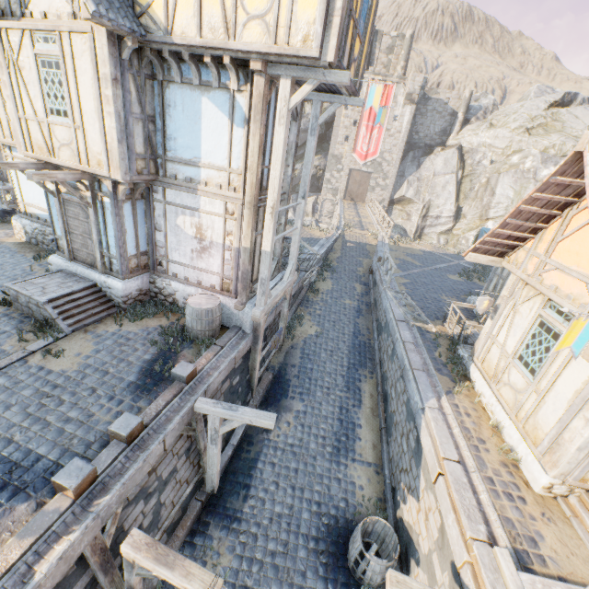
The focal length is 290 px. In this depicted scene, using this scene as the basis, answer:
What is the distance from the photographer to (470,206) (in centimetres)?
3497

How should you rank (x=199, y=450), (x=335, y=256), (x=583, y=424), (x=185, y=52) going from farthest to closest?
(x=335, y=256) > (x=199, y=450) > (x=185, y=52) > (x=583, y=424)

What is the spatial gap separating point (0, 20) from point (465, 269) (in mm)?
22724

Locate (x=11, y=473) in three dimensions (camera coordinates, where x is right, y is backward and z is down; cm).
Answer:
(-461, -480, 292)

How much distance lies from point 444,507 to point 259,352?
605 centimetres

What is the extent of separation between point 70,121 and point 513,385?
42.1ft

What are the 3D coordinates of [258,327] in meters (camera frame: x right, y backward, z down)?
(-1.12, -9.05, 1.00)

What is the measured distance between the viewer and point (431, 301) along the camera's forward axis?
13734 millimetres

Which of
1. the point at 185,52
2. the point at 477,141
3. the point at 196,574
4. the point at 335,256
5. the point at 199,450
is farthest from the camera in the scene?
the point at 477,141

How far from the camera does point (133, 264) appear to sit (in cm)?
920

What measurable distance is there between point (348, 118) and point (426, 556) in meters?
40.5

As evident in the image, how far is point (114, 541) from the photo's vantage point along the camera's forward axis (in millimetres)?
5160

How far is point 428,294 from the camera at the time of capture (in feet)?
47.6

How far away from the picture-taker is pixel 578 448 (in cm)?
541

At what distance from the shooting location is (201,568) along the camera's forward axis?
412 cm

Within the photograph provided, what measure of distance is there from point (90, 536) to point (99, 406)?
238 centimetres

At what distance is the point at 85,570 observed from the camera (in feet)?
15.3

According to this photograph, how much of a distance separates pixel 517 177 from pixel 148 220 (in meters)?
36.9

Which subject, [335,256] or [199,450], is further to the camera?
[335,256]

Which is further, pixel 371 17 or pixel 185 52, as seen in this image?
pixel 371 17

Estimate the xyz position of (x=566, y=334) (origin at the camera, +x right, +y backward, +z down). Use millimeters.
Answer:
(2832, -3066, 417)

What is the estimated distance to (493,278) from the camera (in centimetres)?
1295
